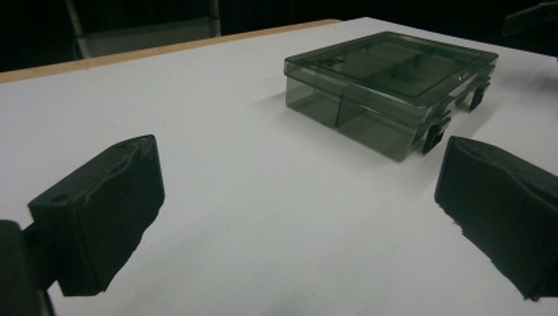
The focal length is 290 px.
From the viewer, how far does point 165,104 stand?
279 mm

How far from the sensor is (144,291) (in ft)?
0.429

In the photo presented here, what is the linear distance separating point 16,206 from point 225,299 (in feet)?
0.459

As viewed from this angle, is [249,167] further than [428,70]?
No

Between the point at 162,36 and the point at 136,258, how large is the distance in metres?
1.769

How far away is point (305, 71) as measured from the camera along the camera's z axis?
251 mm

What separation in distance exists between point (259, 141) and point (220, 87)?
115 mm

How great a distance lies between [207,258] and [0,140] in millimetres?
200

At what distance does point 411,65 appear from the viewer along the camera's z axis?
0.312 m

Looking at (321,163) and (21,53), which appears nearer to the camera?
(321,163)

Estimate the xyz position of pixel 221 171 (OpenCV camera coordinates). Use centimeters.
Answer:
(-4.1, 1.0, 20.4)

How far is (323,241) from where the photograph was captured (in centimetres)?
16.0

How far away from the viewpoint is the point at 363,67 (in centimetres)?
31.5

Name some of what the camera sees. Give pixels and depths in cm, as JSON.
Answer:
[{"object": "box", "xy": [388, 90], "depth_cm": 21.4}]

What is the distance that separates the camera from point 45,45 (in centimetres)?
136.9

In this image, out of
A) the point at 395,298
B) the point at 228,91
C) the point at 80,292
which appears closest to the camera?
the point at 80,292

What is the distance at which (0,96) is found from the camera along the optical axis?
0.885 feet

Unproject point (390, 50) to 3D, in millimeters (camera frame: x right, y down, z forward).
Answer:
(132, -128, 338)
